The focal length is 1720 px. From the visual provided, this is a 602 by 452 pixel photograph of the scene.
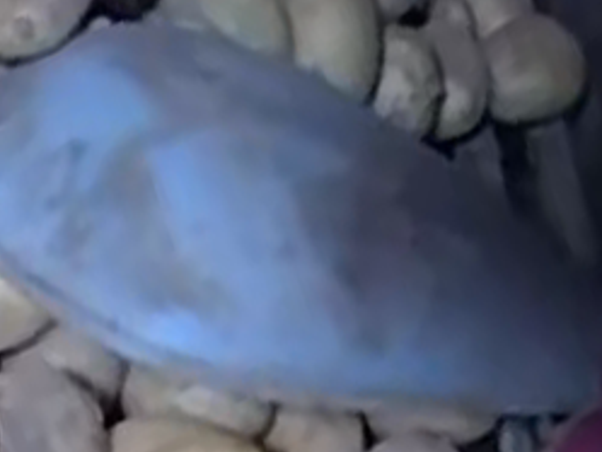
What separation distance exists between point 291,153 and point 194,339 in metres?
0.06

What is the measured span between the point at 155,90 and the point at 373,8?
22.0 centimetres

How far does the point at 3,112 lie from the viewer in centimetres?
49.6

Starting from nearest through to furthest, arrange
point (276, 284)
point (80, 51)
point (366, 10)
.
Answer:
point (276, 284)
point (80, 51)
point (366, 10)

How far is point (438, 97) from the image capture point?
2.288 ft

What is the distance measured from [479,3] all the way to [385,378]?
36.7 cm

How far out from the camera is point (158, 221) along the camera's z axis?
0.45 metres

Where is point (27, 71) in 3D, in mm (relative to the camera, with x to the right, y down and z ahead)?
(-79, -45, 494)

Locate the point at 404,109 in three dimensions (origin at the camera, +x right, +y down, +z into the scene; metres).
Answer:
(0.041, -0.046, 0.683)

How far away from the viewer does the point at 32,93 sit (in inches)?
19.32

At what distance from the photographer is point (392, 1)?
70.1cm

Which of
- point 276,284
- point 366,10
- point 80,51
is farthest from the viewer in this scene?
point 366,10

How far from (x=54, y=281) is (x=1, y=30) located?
88 millimetres

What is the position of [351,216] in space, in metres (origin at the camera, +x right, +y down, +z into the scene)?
(0.014, -0.003, 0.468)

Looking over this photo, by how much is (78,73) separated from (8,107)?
0.03 m

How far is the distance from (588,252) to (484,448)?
0.578 ft

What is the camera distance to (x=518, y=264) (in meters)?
0.53

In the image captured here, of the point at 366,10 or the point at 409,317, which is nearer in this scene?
the point at 409,317

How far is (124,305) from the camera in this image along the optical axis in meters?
0.45

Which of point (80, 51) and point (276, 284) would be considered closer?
point (276, 284)

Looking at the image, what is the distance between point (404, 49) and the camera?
68.2cm

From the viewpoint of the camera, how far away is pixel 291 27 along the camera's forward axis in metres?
0.64
